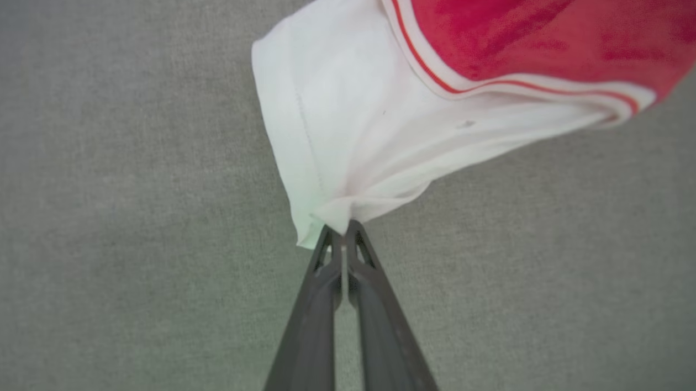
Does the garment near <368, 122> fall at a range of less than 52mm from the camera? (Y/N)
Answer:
N
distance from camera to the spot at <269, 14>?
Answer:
149mm
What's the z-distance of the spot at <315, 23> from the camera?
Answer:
128mm
